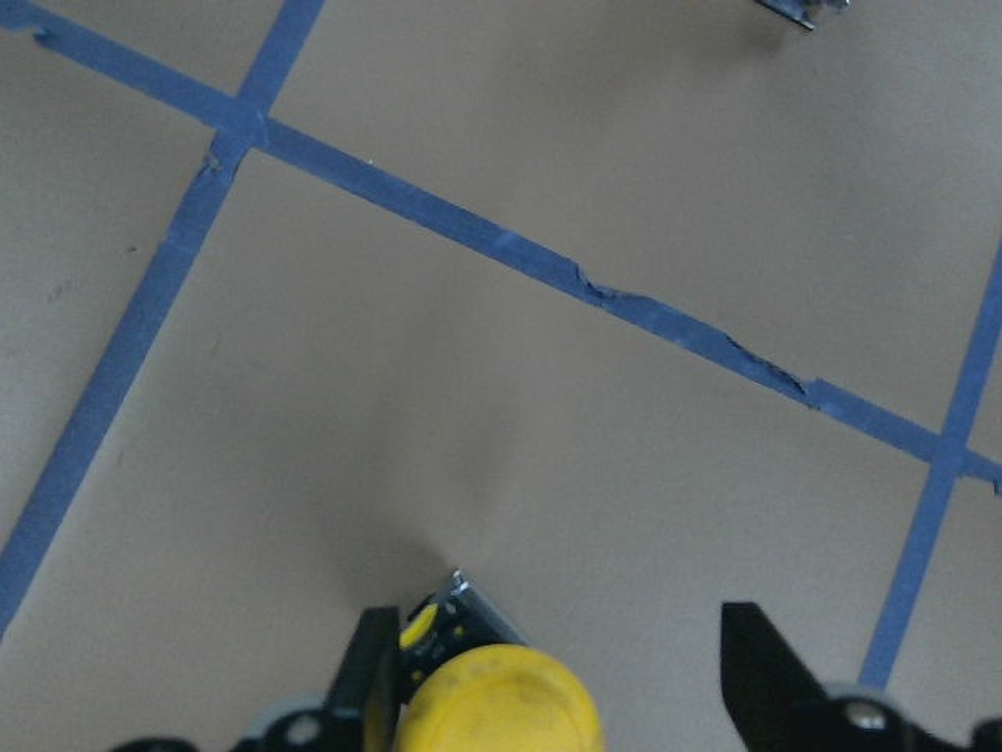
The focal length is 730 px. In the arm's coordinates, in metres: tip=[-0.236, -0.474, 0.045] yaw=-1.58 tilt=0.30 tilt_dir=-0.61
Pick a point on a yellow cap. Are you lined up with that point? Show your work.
Yellow cap: at (498, 697)
Spot straight below the gripper: (517, 601)
Error right in the image ~ -0.016 m
Error up in the image ~ -0.007 m
Image right, in the arm's axes = (cos(yaw), sin(yaw)) = (cos(-1.58), sin(-1.58)) = (-0.009, -1.000)
Image up, in the arm's axes = (-sin(yaw), cos(yaw)) = (1.000, -0.009)
Move = error right * image right + error up * image up = -0.016 * (-0.009, -1.000) + (-0.007) * (1.000, -0.009) = (-0.007, 0.016) m
New position = tip + move = (-0.236, -0.474) + (-0.007, 0.016) = (-0.243, -0.458) m
Distance to move = sqrt((-0.007)**2 + 0.016**2) = 0.017 m
Lined up (within 0.02 m)? 0.017 < 0.02, so yes
